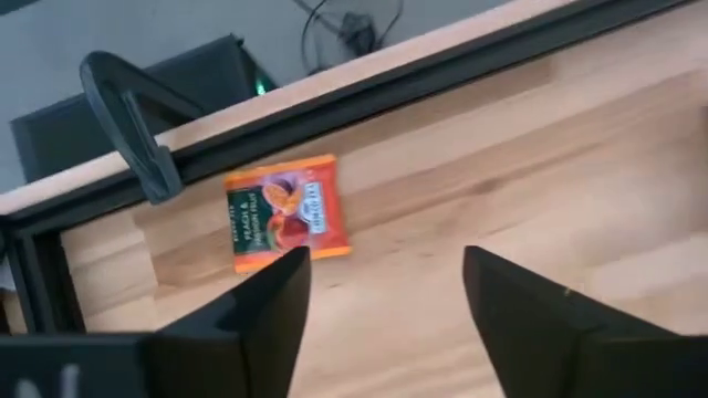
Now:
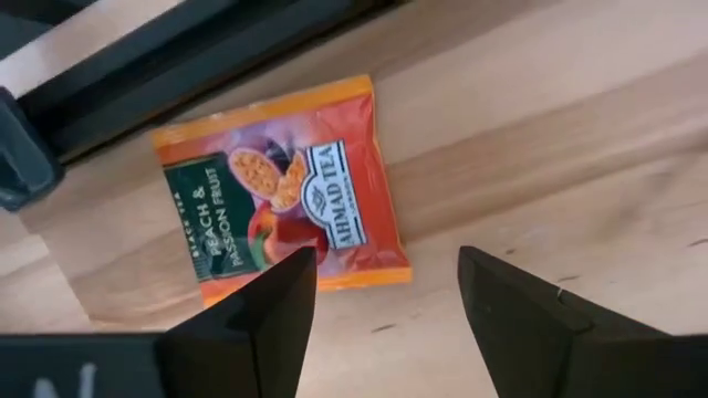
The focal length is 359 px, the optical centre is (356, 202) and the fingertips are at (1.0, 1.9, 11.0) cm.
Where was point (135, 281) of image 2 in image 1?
[194, 257]
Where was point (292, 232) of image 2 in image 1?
[291, 226]
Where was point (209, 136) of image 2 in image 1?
[254, 177]
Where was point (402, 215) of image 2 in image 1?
[347, 220]
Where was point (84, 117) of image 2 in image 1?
[194, 164]
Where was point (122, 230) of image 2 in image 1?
[195, 226]
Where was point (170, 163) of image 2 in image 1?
[232, 189]
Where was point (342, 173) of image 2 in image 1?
[318, 196]
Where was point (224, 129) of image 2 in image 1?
[262, 174]
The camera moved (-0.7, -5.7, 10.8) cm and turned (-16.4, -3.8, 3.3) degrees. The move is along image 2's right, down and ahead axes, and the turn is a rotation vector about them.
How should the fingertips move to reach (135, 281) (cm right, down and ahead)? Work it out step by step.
In image 1: (194, 257)
Lens distortion: small
Corrected for the turn = (194, 257) rotated by (16.4, 3.8, -3.3) degrees = (223, 162)
Shift in y = 162 - 281 = -119 px
Pixels from centre = 162 - 202 = -40 px
Depth = (focal length * move down - pixels from centre * move ahead) / shift = (359 * (-5.7) - (-40) * 10.8) / (-119) = (-2046.3 - (-432)) / (-119) = -1614.3 / (-119) = 13.6 cm
Right of the camera = (x - centre x) * depth / focal length = (135 - 356) * 13.6 / 359 = -8.4 cm
Down from the camera = (y - centre y) * depth / focal length = (281 - 202) * 13.6 / 359 = 3.0 cm
Offset = (right, down, depth) - fingertips = (-8.4, 3.0, 13.6) - (1.0, 1.9, 11.0) = (-9.4, 1.1, 2.6) cm
Would the fingertips close on that exact spot? no
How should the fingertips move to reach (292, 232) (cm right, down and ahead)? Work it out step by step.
In image 1: (291, 226)
Lens distortion: small
Corrected for the turn = (291, 226) rotated by (16.4, 3.8, -3.3) degrees = (313, 125)
Shift in y = 125 - 232 = -107 px
Pixels from centre = 125 - 202 = -77 px
Depth = (focal length * move down - pixels from centre * move ahead) / shift = (359 * (-5.7) - (-77) * 10.8) / (-107) = (-2046.3 - (-831.6)) / (-107) = -1214.7 / (-107) = 11.4 cm
Right of the camera = (x - centre x) * depth / focal length = (292 - 356) * 11.4 / 359 = -2.0 cm
Down from the camera = (y - centre y) * depth / focal length = (232 - 202) * 11.4 / 359 = 1.0 cm
Offset = (right, down, depth) - fingertips = (-2.0, 1.0, 11.4) - (1.0, 1.9, 11.0) = (-3.0, -0.9, 0.4) cm
Would the fingertips close on that exact spot? maybe
